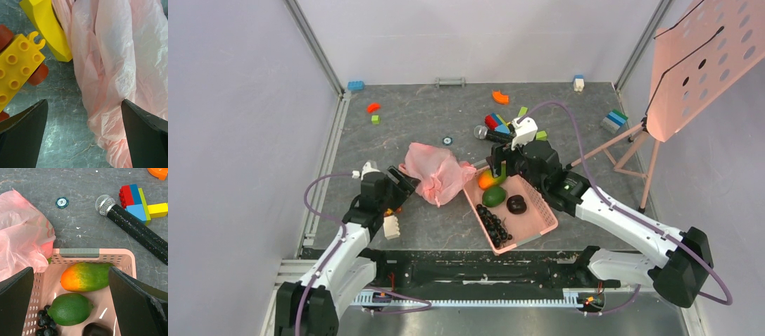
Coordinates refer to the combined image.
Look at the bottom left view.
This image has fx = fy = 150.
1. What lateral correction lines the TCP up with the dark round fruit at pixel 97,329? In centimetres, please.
4.9 right
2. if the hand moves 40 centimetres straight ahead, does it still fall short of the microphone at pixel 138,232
no
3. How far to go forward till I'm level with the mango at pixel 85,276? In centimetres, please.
7.6
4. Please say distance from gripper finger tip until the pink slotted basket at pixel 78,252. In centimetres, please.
15.0
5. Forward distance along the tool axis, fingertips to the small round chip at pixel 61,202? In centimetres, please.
31.3
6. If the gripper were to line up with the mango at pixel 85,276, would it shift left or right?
right
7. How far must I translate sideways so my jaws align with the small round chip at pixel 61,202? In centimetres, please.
2.9 left
